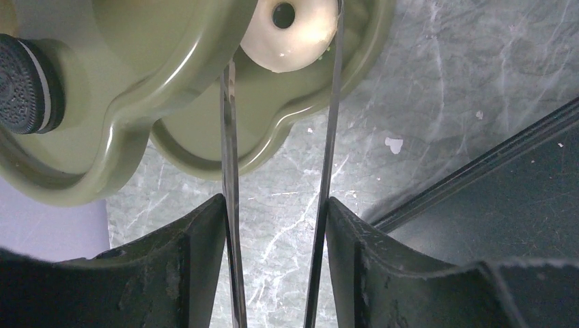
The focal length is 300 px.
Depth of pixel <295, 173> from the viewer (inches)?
It's 9.6 inches away.
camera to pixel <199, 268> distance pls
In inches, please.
The depth is 3.8 inches.
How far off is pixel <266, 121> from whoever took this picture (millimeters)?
It's about 229 millimeters away.
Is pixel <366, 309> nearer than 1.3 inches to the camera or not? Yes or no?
No
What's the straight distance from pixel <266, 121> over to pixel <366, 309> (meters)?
Just about 0.178 meters.
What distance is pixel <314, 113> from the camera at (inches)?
Roughly 8.7 inches.
